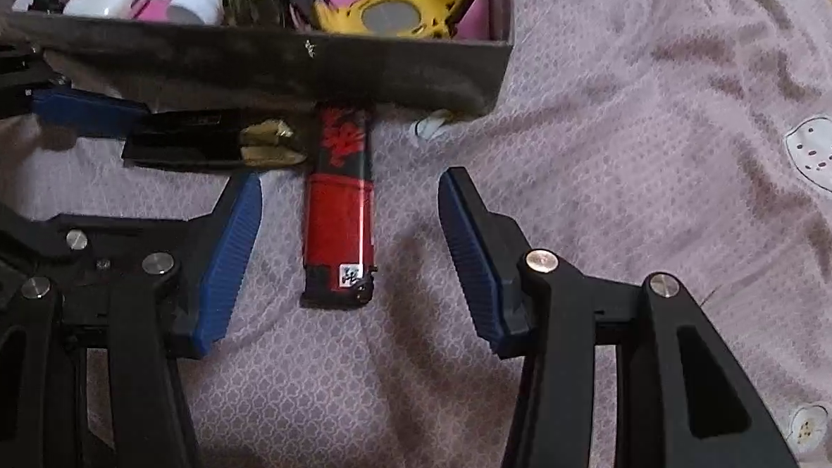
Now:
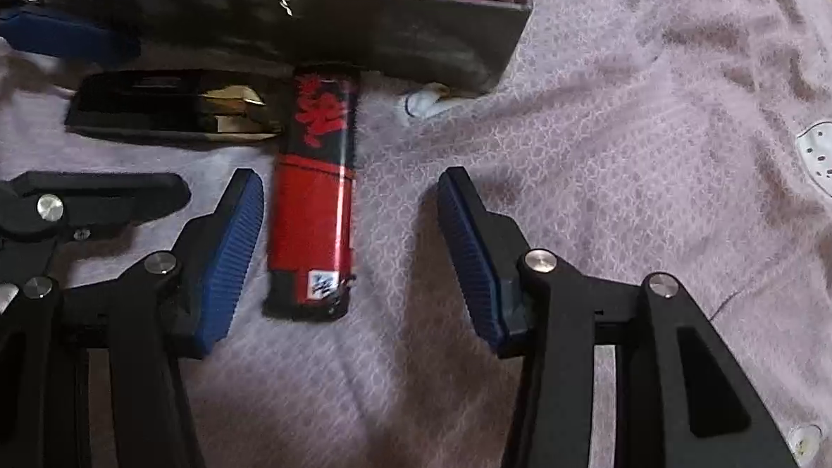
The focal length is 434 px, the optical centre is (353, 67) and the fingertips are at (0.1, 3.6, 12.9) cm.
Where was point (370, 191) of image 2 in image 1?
[387, 201]
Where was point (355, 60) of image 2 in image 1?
[371, 94]
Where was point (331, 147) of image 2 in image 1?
[352, 166]
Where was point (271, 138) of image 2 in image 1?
[302, 162]
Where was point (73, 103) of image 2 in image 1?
[128, 140]
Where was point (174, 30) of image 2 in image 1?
[215, 74]
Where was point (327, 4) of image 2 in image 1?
[344, 50]
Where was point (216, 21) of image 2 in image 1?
[252, 65]
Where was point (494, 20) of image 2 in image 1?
[485, 56]
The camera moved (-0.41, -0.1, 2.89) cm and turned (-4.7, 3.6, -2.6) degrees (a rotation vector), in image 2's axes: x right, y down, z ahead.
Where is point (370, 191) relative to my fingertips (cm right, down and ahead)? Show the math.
Same point in image 1: (387, 201)
Lens distortion: small
Without the rotation = (387, 201) rotated by (4.7, -3.6, 2.6) degrees = (354, 163)
Shift in y = 163 - 191 = -28 px
Pixels from centre = 163 - 67 = 96 px
Depth = (focal length × move down - pixels from centre × move ahead) / shift = (434 × (-0.1) - 96 × 2.89) / (-28) = (-43.4 - 277.44) / (-28) = -320.84 / (-28) = 11.5 cm
Right of the camera ≈ 0.5 cm
Down from the camera ≈ 3.4 cm
From the fingertips = (right, down, depth) - fingertips = (0.5, 3.4, 11.5) - (0.1, 3.6, 12.9) = (0.4, -0.2, -1.4) cm
Would the fingertips close on that exact spot? yes
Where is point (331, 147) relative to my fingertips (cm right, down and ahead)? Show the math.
Same point in image 1: (352, 166)
Lens distortion: small
Without the rotation = (352, 166) rotated by (4.7, -3.6, 2.6) degrees = (321, 129)
Shift in y = 129 - 147 = -18 px
Pixels from centre = 129 - 67 = 62 px
Depth = (focal length × move down - pixels from centre × move ahead) / shift = (434 × (-0.1) - 62 × 2.89) / (-18) = (-43.4 - 179.18) / (-18) = -222.58 / (-18) = 12.4 cm
Right of the camera = (x - centre x) × depth / focal length = (331 - 353) × 12.4 / 434 = -0.6 cm
Down from the camera = (y - centre y) × depth / focal length = (147 - 67) × 12.4 / 434 = 2.3 cm
From the fingertips = (right, down, depth) - fingertips = (-0.6, 2.3, 12.4) - (0.1, 3.6, 12.9) = (-0.7, -1.3, -0.5) cm
Would the fingertips close on that exact spot? maybe
